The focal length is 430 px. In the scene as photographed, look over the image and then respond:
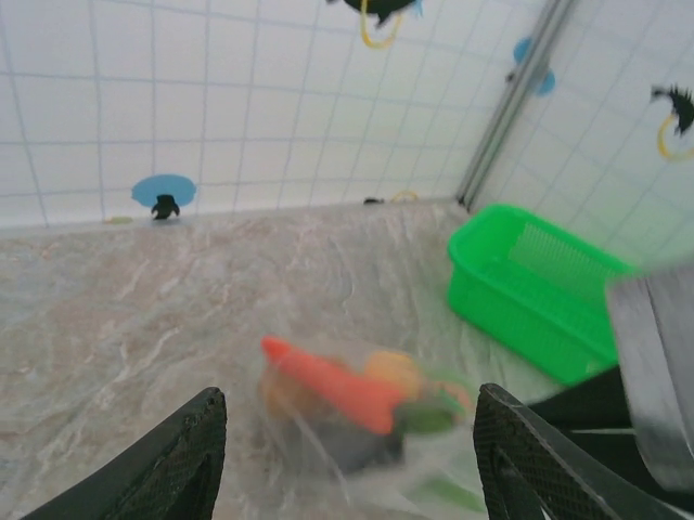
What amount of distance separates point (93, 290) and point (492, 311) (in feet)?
1.64

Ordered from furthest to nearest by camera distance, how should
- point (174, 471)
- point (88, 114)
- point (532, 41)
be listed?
1. point (532, 41)
2. point (88, 114)
3. point (174, 471)

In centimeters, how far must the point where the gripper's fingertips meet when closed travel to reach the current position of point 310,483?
34.2

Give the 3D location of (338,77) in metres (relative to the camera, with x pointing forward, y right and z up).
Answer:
(0.643, -0.010, 0.280)

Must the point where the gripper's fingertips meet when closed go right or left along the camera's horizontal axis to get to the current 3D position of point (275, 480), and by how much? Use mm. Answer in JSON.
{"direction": "left", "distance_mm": 65}

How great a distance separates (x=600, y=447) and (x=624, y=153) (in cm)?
71.1

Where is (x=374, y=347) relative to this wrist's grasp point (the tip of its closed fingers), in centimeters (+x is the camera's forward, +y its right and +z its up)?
(43.9, 3.5, -7.4)

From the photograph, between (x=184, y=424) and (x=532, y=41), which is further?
(x=532, y=41)

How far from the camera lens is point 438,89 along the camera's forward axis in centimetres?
74.7

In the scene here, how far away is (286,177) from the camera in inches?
28.27

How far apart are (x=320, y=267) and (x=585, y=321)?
442 millimetres

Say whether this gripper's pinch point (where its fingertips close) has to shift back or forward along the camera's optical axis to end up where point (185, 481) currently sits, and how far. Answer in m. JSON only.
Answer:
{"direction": "back", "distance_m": 0.022}

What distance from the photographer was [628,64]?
666 mm

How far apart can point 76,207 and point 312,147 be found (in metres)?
0.36

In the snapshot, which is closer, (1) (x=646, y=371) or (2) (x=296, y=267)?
(1) (x=646, y=371)

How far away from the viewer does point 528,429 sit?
0.07m

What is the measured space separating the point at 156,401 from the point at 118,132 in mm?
350

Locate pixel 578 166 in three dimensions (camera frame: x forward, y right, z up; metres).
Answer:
(0.754, 0.416, 0.171)

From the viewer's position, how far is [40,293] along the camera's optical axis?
0.47 meters

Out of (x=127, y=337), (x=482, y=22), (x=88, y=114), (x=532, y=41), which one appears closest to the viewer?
(x=127, y=337)

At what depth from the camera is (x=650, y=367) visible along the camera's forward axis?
85 millimetres

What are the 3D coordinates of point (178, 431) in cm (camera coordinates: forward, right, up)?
(7.2, -2.8, -2.9)

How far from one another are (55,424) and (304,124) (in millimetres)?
504

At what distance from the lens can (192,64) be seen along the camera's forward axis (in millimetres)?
536

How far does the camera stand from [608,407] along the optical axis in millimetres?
134

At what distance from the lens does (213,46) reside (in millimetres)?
533

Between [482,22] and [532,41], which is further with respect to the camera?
[532,41]
